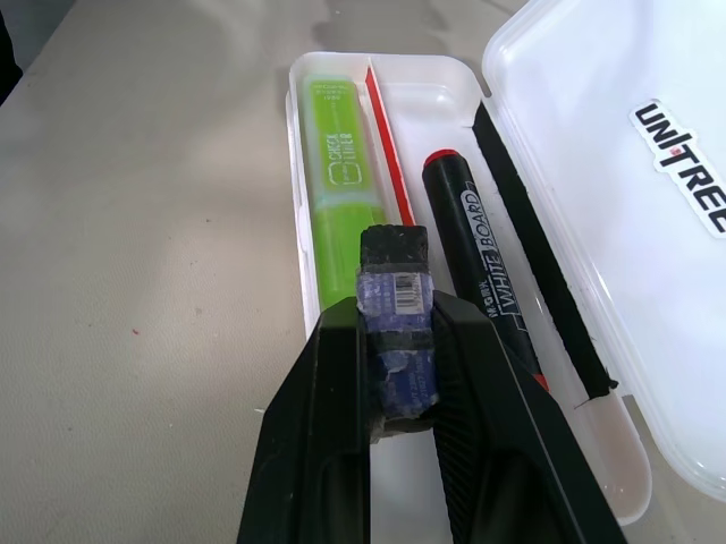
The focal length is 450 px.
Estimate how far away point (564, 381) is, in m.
0.140
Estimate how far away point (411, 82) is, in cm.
21.1
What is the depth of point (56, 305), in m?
0.138
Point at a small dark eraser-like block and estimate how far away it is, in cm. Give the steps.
Pixel: (387, 244)
Endpoints: (361, 246), (426, 248)
Span in pixels = sqrt((426 - 361)^2 + (248 - 246)^2) = 65 px
Real span: about 1.4 cm
Distance from the camera = focal length * real span / span in pixels = 450 * 1.4 / 65 = 9.7 cm
